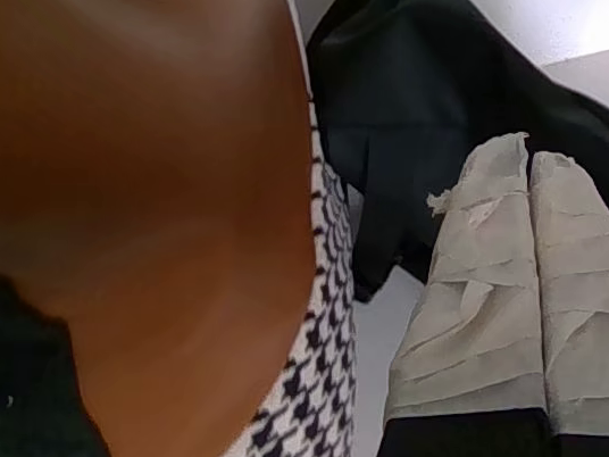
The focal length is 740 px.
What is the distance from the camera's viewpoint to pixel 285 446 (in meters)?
0.285

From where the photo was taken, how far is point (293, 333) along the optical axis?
27.3 centimetres

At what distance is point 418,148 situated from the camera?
1.397ft

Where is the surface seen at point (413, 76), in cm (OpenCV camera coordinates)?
(6.1, -8.5, 40.7)

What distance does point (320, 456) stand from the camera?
314mm

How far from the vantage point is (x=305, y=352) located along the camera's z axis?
0.284m

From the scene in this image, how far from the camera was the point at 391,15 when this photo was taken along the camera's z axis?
400mm

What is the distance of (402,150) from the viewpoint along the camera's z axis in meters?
0.430

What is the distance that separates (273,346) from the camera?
26.3 cm

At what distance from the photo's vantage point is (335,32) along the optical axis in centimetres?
42.3
